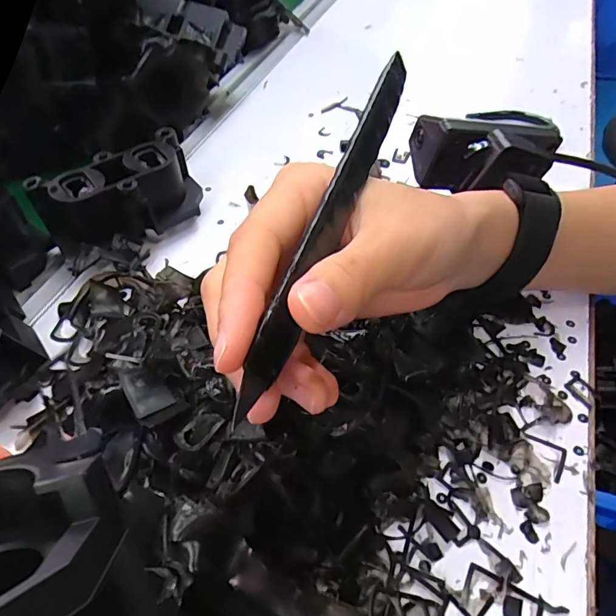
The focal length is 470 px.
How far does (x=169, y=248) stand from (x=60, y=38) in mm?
180

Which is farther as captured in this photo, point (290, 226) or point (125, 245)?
point (125, 245)

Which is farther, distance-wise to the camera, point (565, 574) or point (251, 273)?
point (565, 574)

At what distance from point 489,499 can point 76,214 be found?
0.887 ft

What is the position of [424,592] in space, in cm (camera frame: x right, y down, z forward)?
(4.5, 11.1, 18.2)

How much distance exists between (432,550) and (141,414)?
136mm

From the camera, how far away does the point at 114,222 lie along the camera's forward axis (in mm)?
288

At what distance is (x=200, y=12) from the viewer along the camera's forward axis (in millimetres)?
391

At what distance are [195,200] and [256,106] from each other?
0.502 feet

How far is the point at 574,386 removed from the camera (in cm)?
23.8

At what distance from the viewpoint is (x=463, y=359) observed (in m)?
0.241

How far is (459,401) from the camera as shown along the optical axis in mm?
228

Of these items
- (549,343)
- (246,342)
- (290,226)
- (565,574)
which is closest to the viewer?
(246,342)

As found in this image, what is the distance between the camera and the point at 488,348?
25.4 cm

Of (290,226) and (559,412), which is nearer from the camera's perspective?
(290,226)

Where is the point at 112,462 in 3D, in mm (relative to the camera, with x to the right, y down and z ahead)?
(-82, 64, 194)

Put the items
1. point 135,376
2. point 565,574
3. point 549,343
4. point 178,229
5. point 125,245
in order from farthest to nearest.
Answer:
point 178,229 → point 125,245 → point 549,343 → point 135,376 → point 565,574

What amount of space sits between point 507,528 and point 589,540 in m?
0.033

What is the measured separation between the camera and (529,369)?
245 millimetres

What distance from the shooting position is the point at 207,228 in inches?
12.92

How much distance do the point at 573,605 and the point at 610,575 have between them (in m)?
0.188

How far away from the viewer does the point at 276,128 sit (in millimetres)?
402

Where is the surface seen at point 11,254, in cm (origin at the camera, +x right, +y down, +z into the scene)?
(-17.8, -3.2, 28.0)
